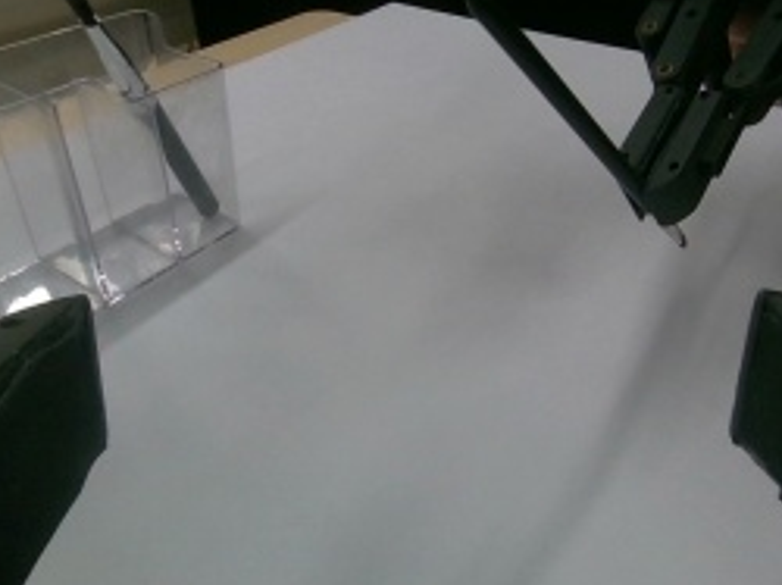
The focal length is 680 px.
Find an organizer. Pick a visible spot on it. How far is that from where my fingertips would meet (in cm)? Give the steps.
Where the fingertips would meet: at (409, 321), depth ≈ 11.4 cm
Organizer: at (45, 157), depth ≈ 24.8 cm
Forward = object depth − fingertip depth = 24.8 − 11.4 = 13.4 cm
Right of the fingertips ≈ -12.2 cm
Down from the fingertips ≈ -5.1 cm
Straight-line distance = √(forward² + right² + down²) = √(13.4² + (-12.2)² + (-5.1)²) = 18.8 cm
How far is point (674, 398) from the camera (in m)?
0.254
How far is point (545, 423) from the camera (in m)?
0.245
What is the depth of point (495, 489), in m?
0.223
